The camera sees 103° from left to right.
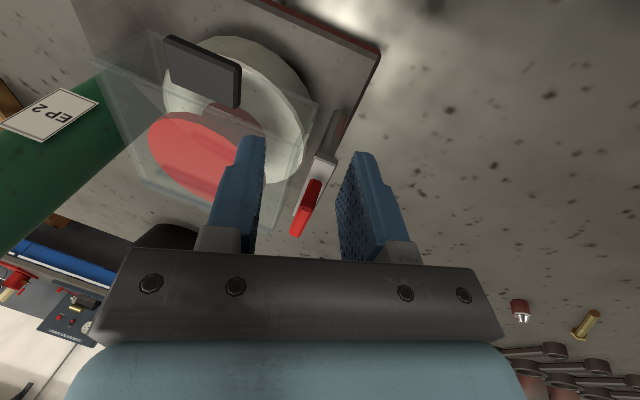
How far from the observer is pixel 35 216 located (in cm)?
17.4

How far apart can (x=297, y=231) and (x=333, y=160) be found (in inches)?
1.95

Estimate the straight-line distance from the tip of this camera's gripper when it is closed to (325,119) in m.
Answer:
0.117

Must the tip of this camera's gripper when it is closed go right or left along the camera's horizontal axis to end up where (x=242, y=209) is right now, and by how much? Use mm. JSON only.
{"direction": "left", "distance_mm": 17}

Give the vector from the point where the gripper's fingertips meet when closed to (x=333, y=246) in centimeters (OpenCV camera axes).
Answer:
(3.1, 9.2, 30.7)

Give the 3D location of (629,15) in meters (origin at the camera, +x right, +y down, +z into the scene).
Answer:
(0.174, -0.104, 0.144)

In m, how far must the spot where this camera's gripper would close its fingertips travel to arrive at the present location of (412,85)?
0.134

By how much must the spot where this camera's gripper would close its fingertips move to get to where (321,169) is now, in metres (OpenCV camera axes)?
(0.009, -0.004, 0.016)

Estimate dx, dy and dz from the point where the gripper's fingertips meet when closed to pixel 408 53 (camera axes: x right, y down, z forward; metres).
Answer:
(0.072, -0.093, 0.056)

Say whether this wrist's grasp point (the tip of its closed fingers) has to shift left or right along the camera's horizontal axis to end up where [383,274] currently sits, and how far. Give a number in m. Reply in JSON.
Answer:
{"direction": "right", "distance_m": 0.025}

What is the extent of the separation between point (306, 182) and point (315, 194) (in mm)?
16

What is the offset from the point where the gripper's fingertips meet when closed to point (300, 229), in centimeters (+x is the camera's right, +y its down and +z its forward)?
(-0.4, 3.1, 2.6)

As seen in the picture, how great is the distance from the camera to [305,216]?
5.67 inches

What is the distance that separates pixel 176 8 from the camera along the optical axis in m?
0.190

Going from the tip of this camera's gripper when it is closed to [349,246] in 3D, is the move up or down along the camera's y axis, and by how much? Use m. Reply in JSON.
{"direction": "down", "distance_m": 0.034}

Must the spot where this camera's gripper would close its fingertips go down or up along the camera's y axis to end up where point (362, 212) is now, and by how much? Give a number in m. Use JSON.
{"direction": "down", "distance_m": 0.018}

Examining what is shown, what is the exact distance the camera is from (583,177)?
8.86 inches

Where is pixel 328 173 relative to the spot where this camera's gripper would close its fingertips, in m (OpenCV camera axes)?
(0.013, -0.002, 0.017)

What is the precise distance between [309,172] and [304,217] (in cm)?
2.7

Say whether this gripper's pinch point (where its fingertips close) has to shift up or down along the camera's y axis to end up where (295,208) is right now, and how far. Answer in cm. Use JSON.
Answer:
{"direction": "down", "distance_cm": 1.9}
